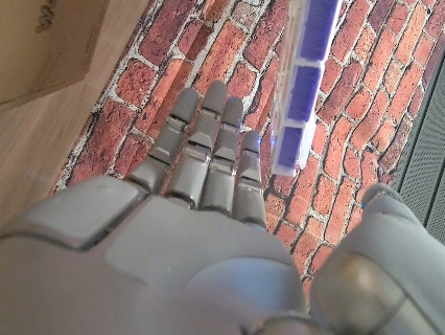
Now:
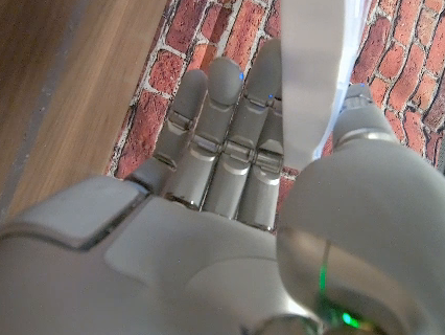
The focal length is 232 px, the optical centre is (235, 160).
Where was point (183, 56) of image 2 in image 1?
[156, 68]
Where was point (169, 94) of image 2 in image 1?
[136, 106]
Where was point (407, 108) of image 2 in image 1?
[366, 148]
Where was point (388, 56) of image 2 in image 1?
[355, 98]
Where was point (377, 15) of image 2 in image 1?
[351, 58]
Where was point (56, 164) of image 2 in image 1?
out of view
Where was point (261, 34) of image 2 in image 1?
[239, 58]
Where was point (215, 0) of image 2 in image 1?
[197, 16]
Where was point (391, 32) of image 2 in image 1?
[361, 77]
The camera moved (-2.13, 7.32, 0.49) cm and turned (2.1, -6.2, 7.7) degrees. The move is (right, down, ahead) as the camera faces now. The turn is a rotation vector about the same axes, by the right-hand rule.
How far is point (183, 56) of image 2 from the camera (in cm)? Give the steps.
Same point in image 1: (156, 68)
Lens distortion: small, but non-square pixels can throw off triangulation
Depth ~ 52.9 cm
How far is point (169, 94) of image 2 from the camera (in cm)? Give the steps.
Same point in image 1: (136, 106)
Lens distortion: small, but non-square pixels can throw off triangulation
Depth ~ 52.0 cm
